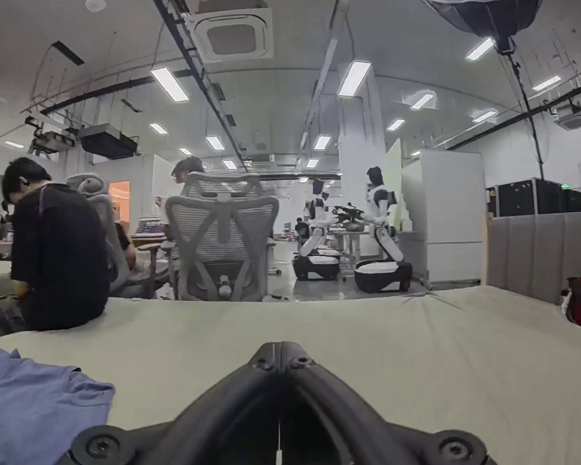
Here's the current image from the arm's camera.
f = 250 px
Say which is nearer to the lens: the surface at 288,396 or the surface at 453,192. the surface at 288,396
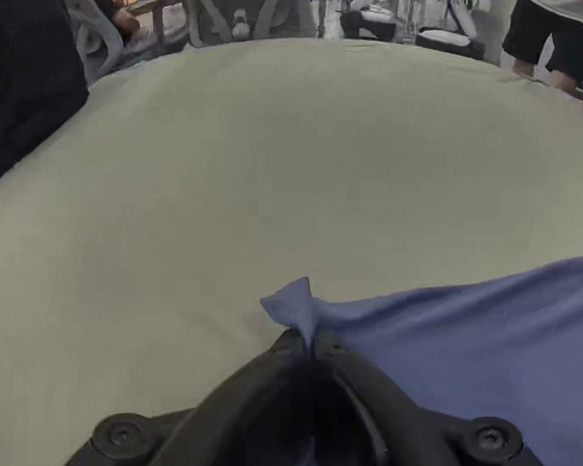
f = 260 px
Say which is nearer to the lens: the surface at 191,288 or the surface at 499,160. the surface at 191,288
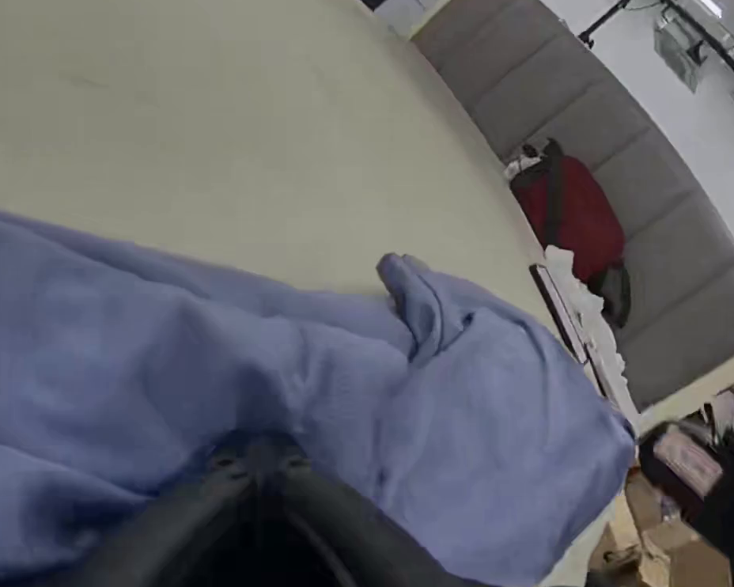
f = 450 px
Say which is nearer to the lens: the surface at 74,322 or the surface at 396,36. the surface at 74,322
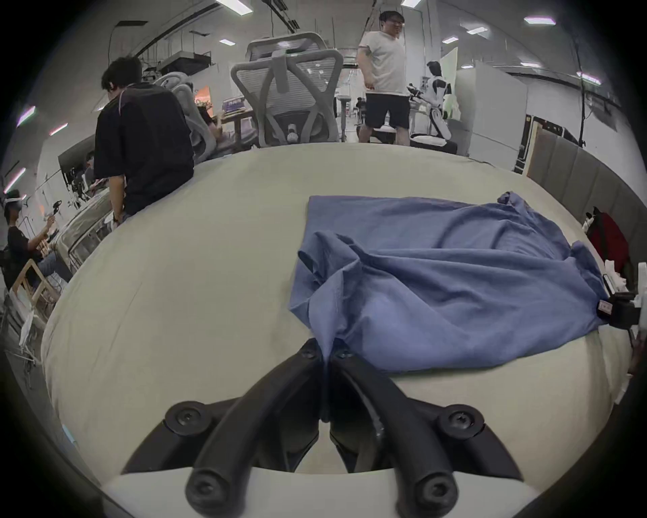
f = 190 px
Say which is nearer to the lens: the surface at 271,239 or the surface at 247,114. the surface at 271,239
